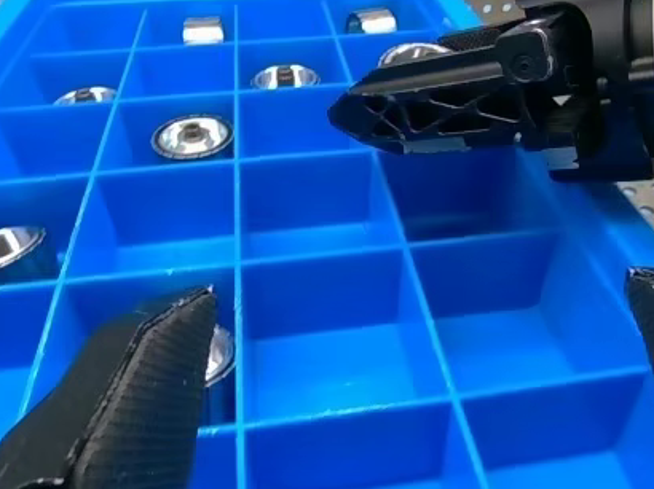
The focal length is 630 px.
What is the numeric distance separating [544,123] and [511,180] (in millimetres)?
66

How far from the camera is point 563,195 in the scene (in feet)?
0.620

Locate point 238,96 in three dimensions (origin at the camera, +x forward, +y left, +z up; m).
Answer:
(0.259, 0.036, 0.062)

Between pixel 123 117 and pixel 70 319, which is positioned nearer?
pixel 70 319

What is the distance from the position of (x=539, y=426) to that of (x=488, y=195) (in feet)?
0.358

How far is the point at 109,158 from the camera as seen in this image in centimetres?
23.8

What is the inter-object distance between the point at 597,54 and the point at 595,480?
111 millimetres

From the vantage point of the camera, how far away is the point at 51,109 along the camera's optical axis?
0.256 metres

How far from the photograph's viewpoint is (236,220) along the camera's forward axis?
0.202m

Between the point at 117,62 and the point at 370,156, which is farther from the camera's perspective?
the point at 117,62

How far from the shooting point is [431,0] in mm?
312

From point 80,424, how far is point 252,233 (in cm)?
17.7

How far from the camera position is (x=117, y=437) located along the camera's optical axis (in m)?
0.070

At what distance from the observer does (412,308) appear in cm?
18.4

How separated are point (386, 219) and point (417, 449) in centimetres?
7.8

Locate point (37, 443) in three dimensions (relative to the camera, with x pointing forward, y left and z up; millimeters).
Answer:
(66, 29, -20)

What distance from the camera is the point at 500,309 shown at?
21.1cm

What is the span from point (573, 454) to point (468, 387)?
3.5 cm

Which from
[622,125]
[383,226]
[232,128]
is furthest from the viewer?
[232,128]

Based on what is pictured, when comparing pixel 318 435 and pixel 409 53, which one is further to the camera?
pixel 409 53

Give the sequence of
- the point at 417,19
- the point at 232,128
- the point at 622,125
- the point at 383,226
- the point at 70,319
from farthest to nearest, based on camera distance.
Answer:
1. the point at 417,19
2. the point at 232,128
3. the point at 383,226
4. the point at 70,319
5. the point at 622,125

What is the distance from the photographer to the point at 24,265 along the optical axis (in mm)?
205

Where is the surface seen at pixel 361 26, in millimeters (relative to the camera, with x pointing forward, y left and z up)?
(330, -19, 117)
